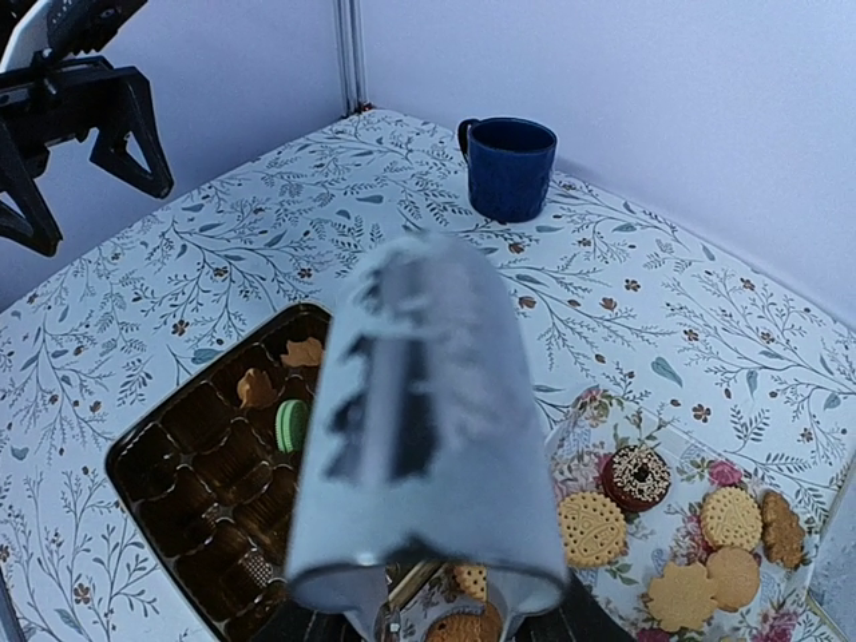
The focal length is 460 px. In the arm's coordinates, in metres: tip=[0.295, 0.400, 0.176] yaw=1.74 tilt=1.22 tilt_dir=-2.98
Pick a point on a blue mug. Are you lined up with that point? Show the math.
Blue mug: at (510, 153)
Where the gripper would land if lowered vertically: (435, 551)
Error right in the picture: about 0.077 m
Error up in the picture: about 0.355 m
Picture right, in the arm's axes = (cos(yaw), sin(yaw)) = (cos(1.74), sin(1.74)) = (-0.168, 0.986)
Picture up, in the arm's axes = (-sin(yaw), cos(yaw)) = (-0.986, -0.168)
Move = error right * picture right + error up * picture up = 0.077 * (-0.168, 0.986) + 0.355 * (-0.986, -0.168) = (-0.363, 0.016) m
Goal = tip + move = (0.295, 0.400) + (-0.363, 0.016) = (-0.068, 0.416) m
Distance to move = sqrt((-0.363)^2 + 0.016^2) = 0.363 m
Lined up (within 0.02 m)? 0.363 >= 0.02, so no
